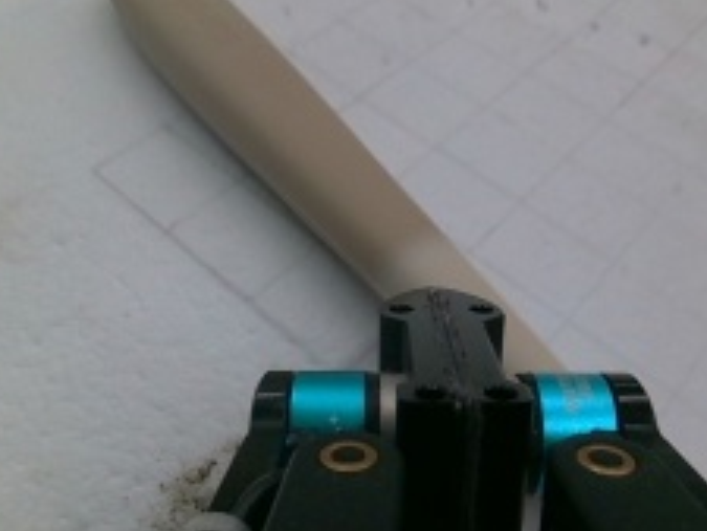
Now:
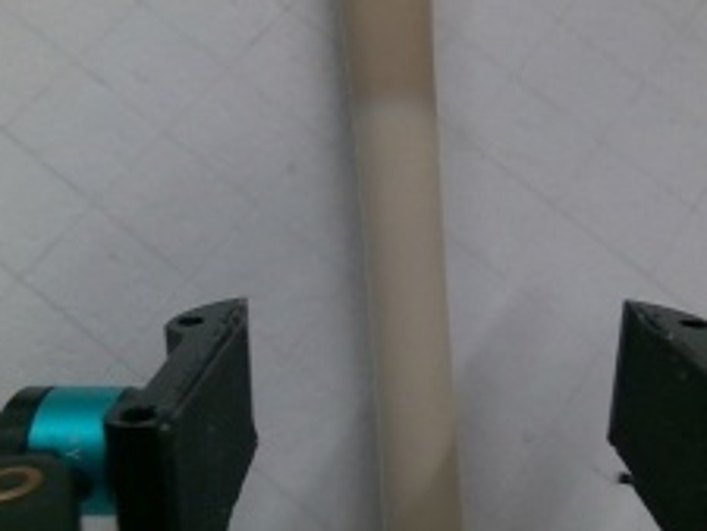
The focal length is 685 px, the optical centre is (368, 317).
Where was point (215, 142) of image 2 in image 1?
[606, 170]
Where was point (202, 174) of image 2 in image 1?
[602, 191]
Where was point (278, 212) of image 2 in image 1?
[672, 222]
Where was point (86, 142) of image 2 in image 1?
[502, 163]
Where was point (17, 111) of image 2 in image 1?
[443, 138]
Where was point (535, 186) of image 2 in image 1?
out of view
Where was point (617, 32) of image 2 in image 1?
out of view
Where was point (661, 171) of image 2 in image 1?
out of view
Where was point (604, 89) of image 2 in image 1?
out of view
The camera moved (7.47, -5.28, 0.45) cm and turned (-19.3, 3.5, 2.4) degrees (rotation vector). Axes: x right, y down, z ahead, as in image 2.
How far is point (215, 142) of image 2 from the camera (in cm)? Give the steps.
In image 1: (606, 170)
Lens distortion: small
Without the rotation = (606, 170) rotated by (19.3, -3.5, -2.4) degrees = (578, -106)
Shift in x = 578 - 215 = 363 px
Pixels from centre = 578 - 368 = 210 px
Depth = (focal length * move right - pixels from centre * move ahead) / shift = (685 * 7.47 - 210 * 0.45) / 363 = (5116.95 - 94.5) / 363 = 5022.45 / 363 = 13.8 cm
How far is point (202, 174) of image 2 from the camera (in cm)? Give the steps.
In image 1: (602, 191)
Lens distortion: small
Without the rotation = (602, 191) rotated by (19.3, -3.5, -2.4) degrees = (572, -79)
Shift in x = 572 - 202 = 370 px
Pixels from centre = 572 - 368 = 204 px
Depth = (focal length * move right - pixels from centre * move ahead) / shift = (685 * 7.47 - 204 * 0.45) / 370 = (5116.95 - 91.8) / 370 = 5025.15 / 370 = 13.6 cm
